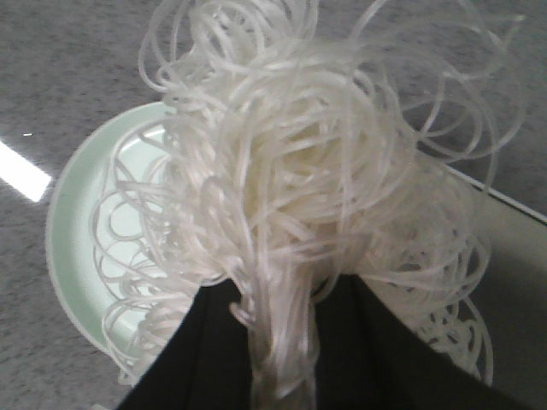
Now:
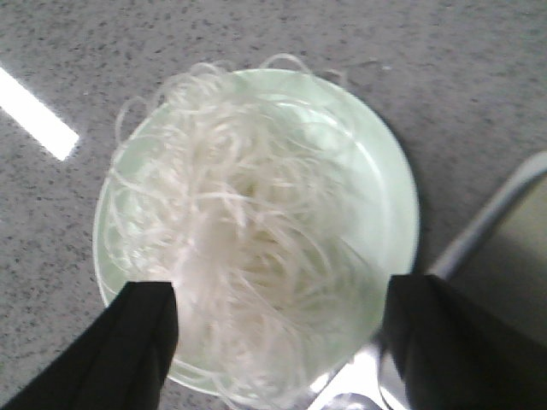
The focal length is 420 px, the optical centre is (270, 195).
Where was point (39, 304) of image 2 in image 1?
out of view
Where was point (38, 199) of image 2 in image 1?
out of view
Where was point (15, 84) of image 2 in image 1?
out of view
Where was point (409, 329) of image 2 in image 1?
on the gripper
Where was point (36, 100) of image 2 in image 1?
out of view
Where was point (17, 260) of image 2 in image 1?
out of view
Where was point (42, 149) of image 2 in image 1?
out of view
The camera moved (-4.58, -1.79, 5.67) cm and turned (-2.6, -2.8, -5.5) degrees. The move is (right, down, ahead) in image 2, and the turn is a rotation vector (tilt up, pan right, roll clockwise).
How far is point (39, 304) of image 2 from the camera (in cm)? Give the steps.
Match in image 1: out of view, so can't triangulate
Estimated depth ≈ 27.0 cm
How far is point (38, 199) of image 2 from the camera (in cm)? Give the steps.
Match in image 1: out of view, so can't triangulate
Estimated depth ≈ 28.1 cm
